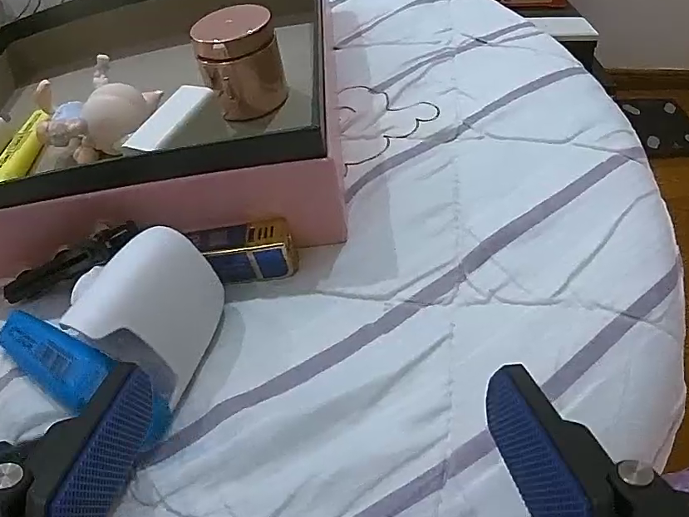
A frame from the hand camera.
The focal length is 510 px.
Width of the copper jar at pixel (235, 45) please. Report lengths in millimeters. Digits only.
43
